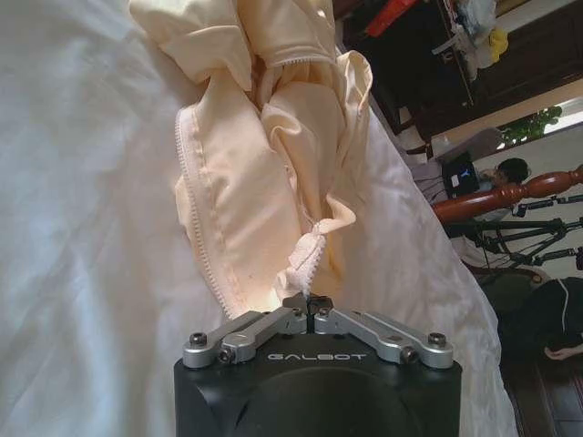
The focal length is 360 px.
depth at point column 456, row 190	271 centimetres
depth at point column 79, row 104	24 centimetres
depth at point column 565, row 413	227 centimetres
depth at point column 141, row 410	21 centimetres
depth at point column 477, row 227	206 centimetres
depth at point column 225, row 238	29 centimetres
